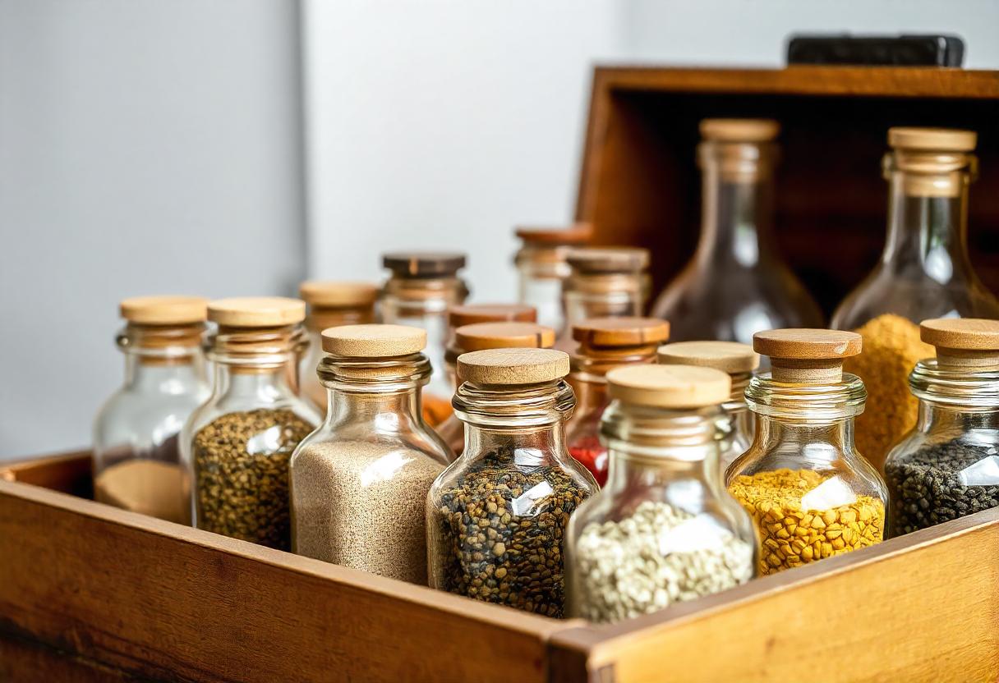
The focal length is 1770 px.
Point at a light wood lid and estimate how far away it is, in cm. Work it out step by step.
Location: (669, 386)
Edge pixels: (607, 383), (731, 387)
Size in pixels = sqrt((731 - 607)^2 + (387 - 383)^2) = 124 px
Actual size ≈ 4.2 cm
Distance = focal length * actual size / size in pixels = 1770 * 4.2 / 124 = 60.0 cm
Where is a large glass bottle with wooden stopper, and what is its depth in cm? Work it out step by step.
Location: (806, 453)
Edge pixels: (803, 330), (812, 561)
Size in pixels = sqrt((812 - 803)^2 + (561 - 330)^2) = 231 px
Actual size ≈ 8.7 cm
Distance = focal length * actual size / size in pixels = 1770 * 8.7 / 231 = 66.7 cm
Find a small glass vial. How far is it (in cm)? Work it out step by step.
Location: (507, 483)
Edge pixels: (496, 602), (521, 349)
Size in pixels = sqrt((521 - 496)^2 + (602 - 349)^2) = 254 px
Actual size ≈ 9.4 cm
Distance = focal length * actual size / size in pixels = 1770 * 9.4 / 254 = 65.5 cm
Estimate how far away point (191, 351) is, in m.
0.846
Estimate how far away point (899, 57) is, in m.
0.872
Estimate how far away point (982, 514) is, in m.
0.676
